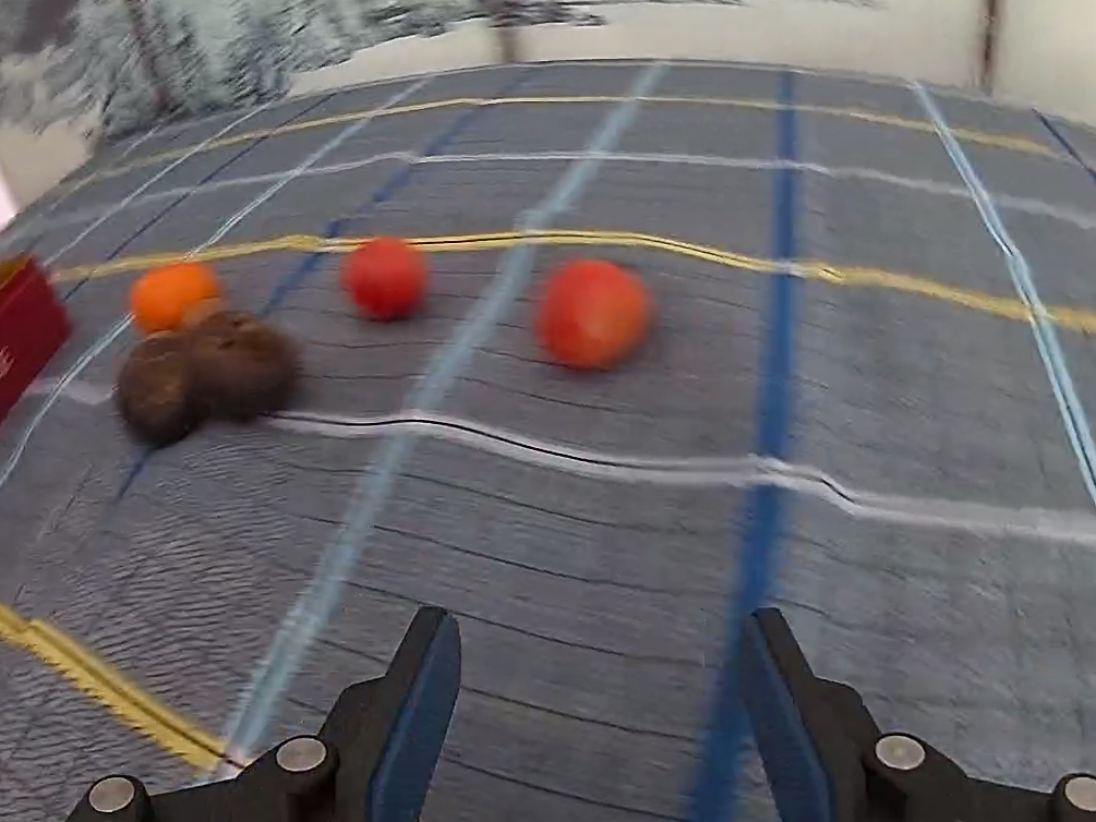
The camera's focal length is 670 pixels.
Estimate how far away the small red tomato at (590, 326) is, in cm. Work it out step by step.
True span ~ 3.5 cm
Edge pixels: (577, 368), (611, 263)
Span in the image = sqrt((611 - 577)**2 + (368 - 263)**2) = 110 px
Depth = focal length * true span / span in the image = 670 * 3.5 / 110 = 21.3 cm
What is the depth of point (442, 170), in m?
0.347
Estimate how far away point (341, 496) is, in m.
0.183
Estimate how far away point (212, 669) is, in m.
0.144
